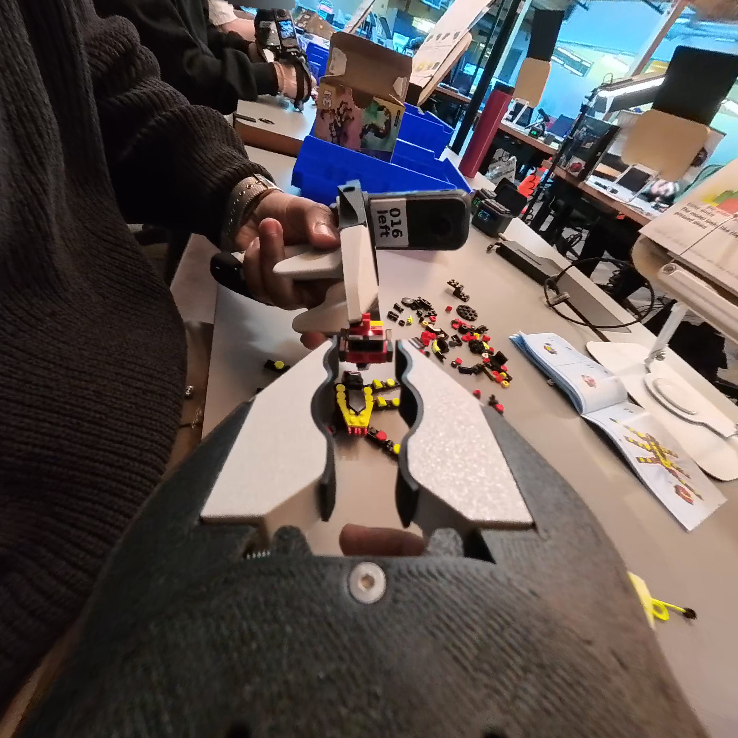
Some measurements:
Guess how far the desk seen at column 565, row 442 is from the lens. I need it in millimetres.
Approximately 327 mm.
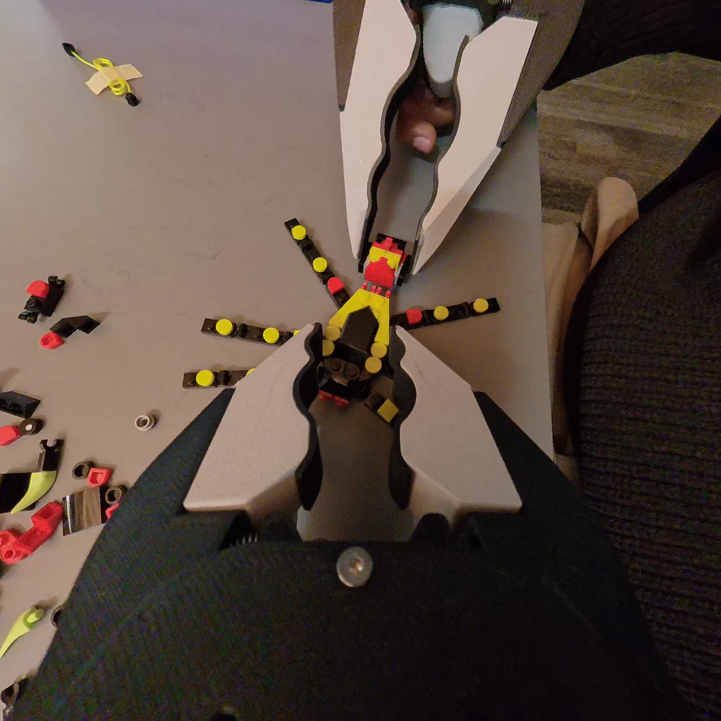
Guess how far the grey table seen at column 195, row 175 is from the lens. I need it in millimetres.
Approximately 194 mm.
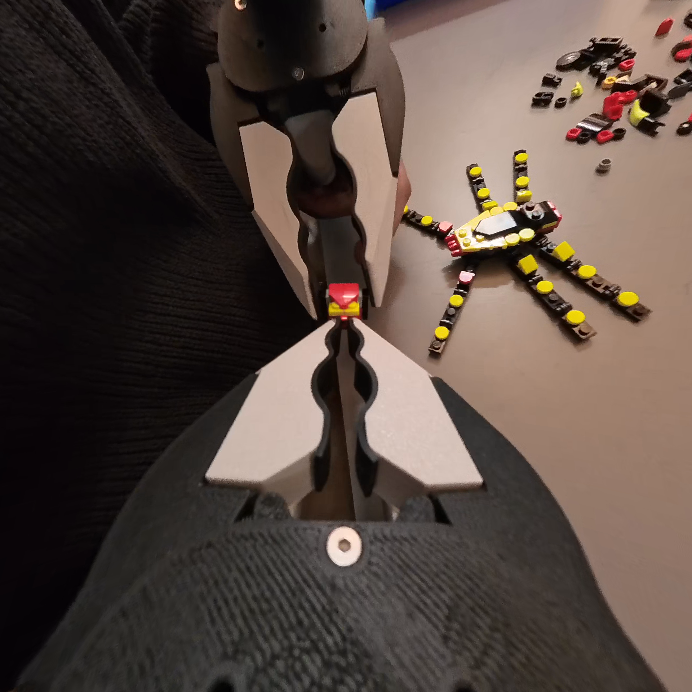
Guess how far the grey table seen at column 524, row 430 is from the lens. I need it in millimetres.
Approximately 153 mm.
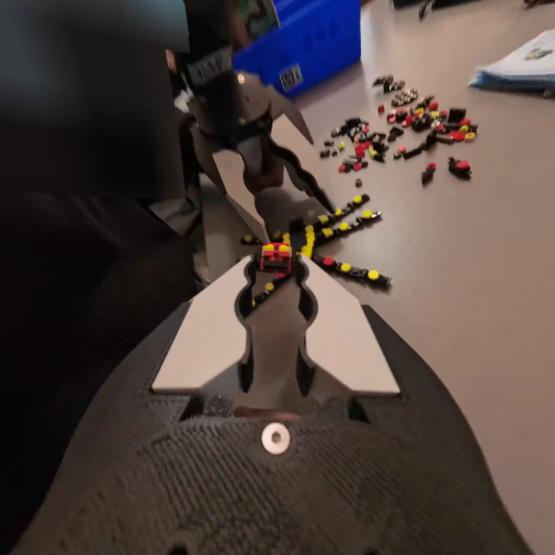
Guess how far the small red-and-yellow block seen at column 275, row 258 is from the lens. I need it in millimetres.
Approximately 142 mm.
